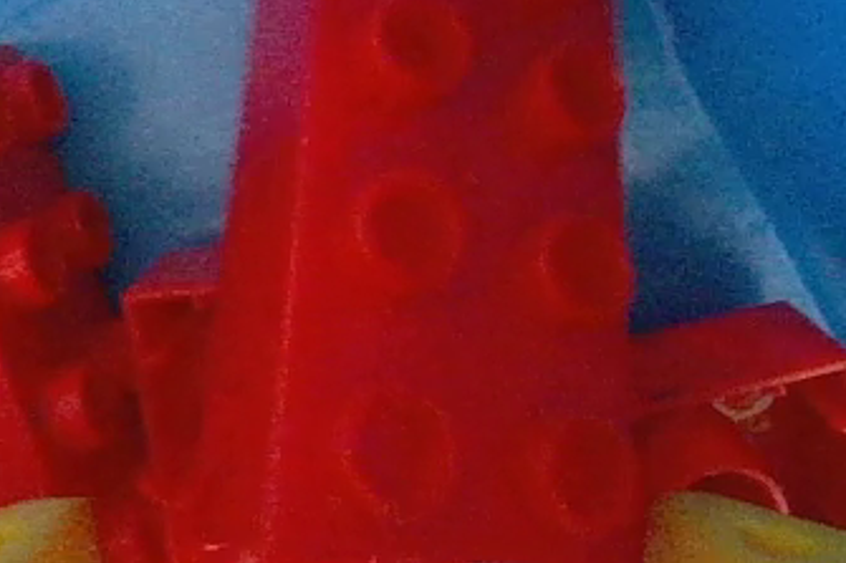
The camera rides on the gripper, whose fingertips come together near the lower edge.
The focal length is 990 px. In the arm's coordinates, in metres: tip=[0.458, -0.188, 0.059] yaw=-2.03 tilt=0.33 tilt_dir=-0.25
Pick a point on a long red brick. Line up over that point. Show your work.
Long red brick: pixel (417, 253)
Where the gripper would land: (387, 418)
Offset right in the picture ≈ 0.005 m
Offset up in the picture ≈ 0.031 m
Picture right, in the arm's axes = (cos(yaw), sin(yaw)) = (cos(-2.03), sin(-2.03)) = (-0.443, -0.896)
Picture up, in the arm's axes = (-sin(yaw), cos(yaw)) = (0.896, -0.443)
Move = offset right · picture right + offset up · picture up = 0.005 · (-0.443, -0.896) + 0.031 · (0.896, -0.443) = (0.026, -0.018) m
Target = tip + move = (0.458, -0.188) + (0.026, -0.018) = (0.484, -0.206) m
Length of the move = √(0.026² + (-0.018)²) = 0.032 m
Lined up to begin with (within 0.02 m)? 0.032 ≥ 0.02, so no
